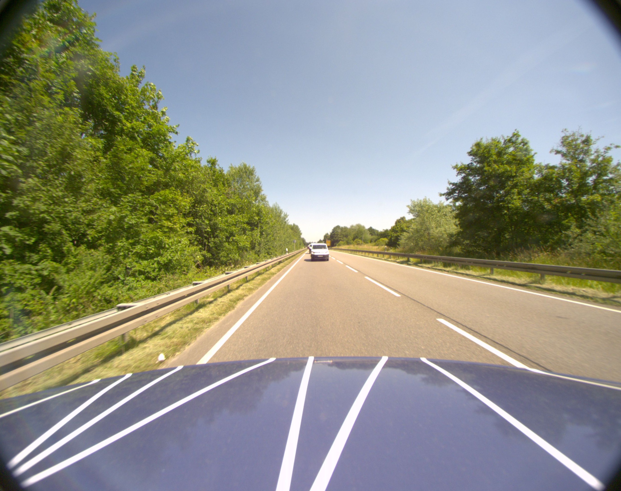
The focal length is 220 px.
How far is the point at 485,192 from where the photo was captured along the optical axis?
13.2 meters

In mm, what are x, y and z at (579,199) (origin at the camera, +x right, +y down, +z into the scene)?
(12467, -2256, 10138)

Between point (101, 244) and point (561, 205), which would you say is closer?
point (101, 244)

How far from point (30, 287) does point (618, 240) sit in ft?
62.9

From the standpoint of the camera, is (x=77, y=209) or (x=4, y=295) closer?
(x=4, y=295)

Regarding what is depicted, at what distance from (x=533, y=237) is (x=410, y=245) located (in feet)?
47.0

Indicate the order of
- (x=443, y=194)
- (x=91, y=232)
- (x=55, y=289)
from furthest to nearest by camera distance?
(x=443, y=194) → (x=91, y=232) → (x=55, y=289)

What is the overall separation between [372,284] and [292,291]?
3.20 metres

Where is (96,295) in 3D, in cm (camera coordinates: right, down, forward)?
(-517, 113, 525)

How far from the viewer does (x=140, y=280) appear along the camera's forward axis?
303 inches

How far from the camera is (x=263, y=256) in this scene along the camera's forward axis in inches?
858

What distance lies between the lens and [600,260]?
9.44 meters

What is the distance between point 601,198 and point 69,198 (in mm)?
20230

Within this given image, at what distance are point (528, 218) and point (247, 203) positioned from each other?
21293mm

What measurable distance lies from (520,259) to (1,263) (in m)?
18.7

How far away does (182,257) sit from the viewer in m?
8.52

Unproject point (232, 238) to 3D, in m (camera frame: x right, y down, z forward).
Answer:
(-6.69, -0.82, 18.38)

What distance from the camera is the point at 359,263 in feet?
58.8

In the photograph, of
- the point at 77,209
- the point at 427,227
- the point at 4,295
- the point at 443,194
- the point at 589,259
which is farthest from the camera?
the point at 427,227

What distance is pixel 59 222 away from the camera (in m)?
5.10

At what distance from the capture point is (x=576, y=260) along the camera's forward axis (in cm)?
972

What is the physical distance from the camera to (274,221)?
25789 millimetres

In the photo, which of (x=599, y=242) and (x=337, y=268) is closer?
(x=599, y=242)
